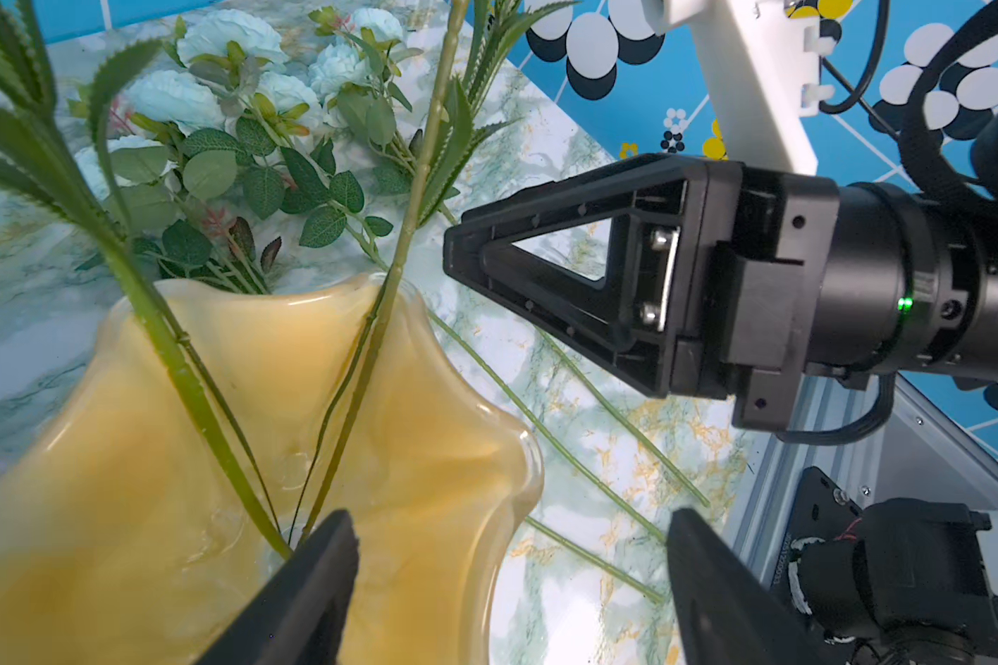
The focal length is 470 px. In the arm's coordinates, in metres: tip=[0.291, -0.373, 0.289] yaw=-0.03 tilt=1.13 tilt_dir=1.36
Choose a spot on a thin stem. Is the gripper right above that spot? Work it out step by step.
Thin stem: at (595, 561)
Where the gripper would land: (354, 600)
Gap right in the picture ≈ 0.176 m
Gap up in the picture ≈ 0.026 m
Picture right, in the arm's axes = (cos(yaw), sin(yaw)) = (cos(-0.03), sin(-0.03)) = (1.000, -0.030)
Picture up, in the arm's axes = (-sin(yaw), cos(yaw)) = (0.030, 1.000)
Move = gap right × picture right + gap up × picture up = 0.176 × (1.000, -0.030) + 0.026 × (0.030, 1.000) = (0.177, 0.021) m
Goal = tip + move = (0.291, -0.373) + (0.177, 0.021) = (0.468, -0.352) m
Distance to move = √(0.177² + 0.021²) = 0.178 m
Lined up (within 0.02 m)? 0.178 ≥ 0.02, so no
